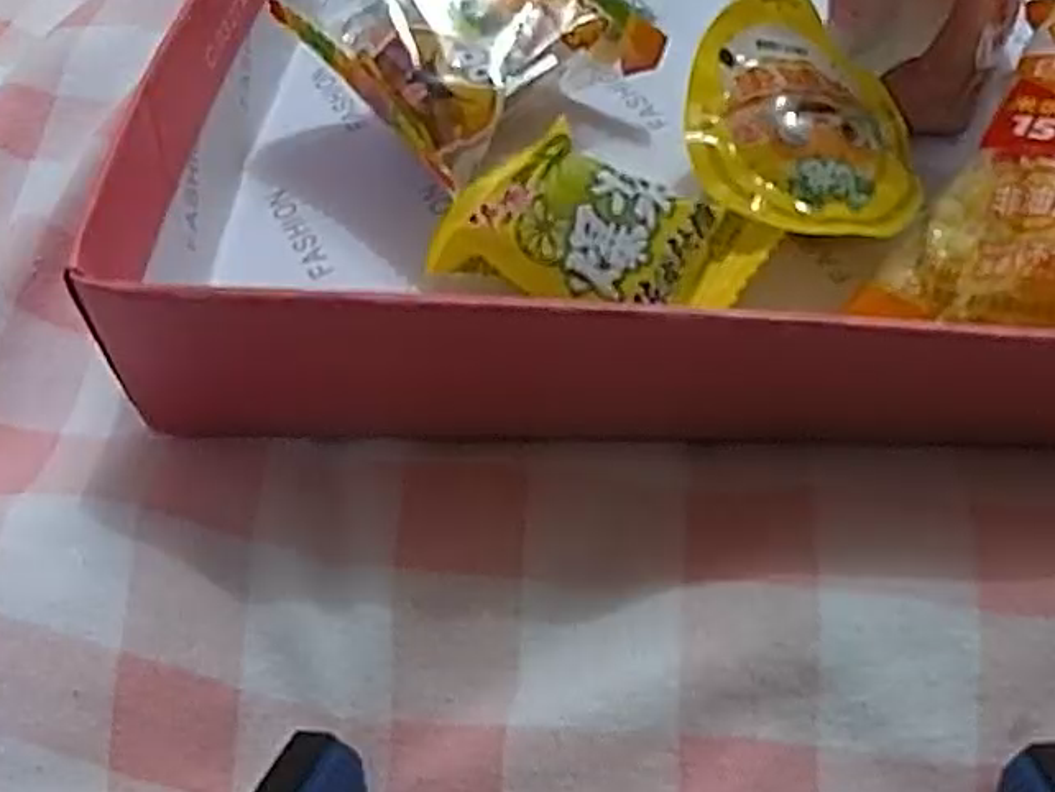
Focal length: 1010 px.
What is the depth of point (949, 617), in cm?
12.1
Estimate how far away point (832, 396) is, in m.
0.121
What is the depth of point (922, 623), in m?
0.121
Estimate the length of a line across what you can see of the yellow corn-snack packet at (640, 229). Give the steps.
Real size ~ 4.4 cm
Endpoints: (463, 187), (765, 259)
Size in the image = sqrt((765 - 463)**2 + (259 - 187)**2) = 310 px
